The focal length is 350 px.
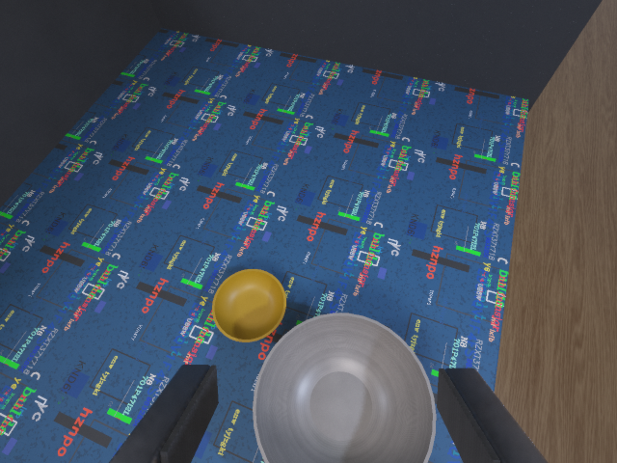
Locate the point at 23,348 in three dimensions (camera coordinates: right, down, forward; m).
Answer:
(-0.359, 0.148, 0.438)

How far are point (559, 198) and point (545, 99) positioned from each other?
54.8 cm

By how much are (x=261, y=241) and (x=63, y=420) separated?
0.309m

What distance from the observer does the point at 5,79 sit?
49.9cm

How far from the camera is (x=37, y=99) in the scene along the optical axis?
548 millimetres

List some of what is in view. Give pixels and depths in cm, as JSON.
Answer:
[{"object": "bowl", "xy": [343, 395], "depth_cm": 39.0}]

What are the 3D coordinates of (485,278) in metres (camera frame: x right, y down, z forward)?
(0.229, 0.060, 0.449)

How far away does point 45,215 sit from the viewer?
53.1 cm

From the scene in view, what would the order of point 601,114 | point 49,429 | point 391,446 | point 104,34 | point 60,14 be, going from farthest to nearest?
point 601,114, point 104,34, point 60,14, point 49,429, point 391,446

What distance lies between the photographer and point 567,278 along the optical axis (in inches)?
47.32

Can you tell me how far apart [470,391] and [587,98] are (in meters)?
2.032

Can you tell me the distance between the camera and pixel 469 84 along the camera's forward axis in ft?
1.987

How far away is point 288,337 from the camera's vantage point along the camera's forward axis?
36.4cm

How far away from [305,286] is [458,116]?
39.0 cm

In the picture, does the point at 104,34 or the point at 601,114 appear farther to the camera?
the point at 601,114

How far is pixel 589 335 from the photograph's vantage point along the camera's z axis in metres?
1.112

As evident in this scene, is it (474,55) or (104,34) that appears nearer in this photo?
(474,55)

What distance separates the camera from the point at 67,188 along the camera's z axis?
0.554 m
